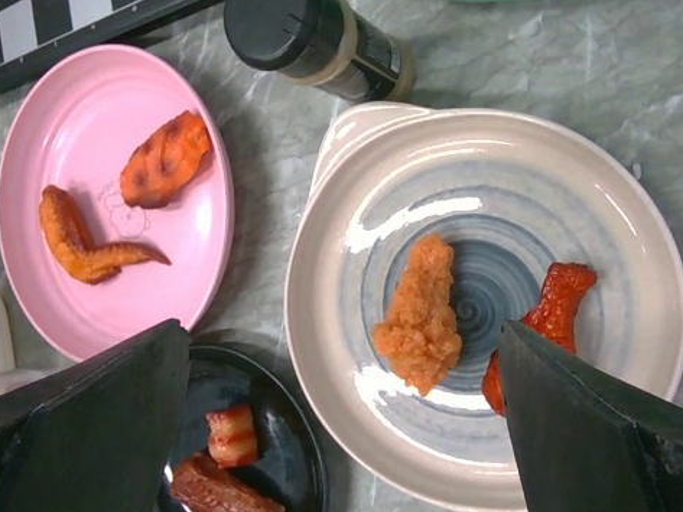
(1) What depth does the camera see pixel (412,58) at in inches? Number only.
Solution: 11.3
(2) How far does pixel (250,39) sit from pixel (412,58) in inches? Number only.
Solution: 4.2
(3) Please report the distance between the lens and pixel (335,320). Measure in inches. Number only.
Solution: 12.0
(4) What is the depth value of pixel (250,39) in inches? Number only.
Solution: 8.1
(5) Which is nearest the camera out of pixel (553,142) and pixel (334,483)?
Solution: pixel (553,142)
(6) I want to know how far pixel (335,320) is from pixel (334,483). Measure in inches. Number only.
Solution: 3.8
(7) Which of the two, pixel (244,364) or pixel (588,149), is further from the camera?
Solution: pixel (244,364)
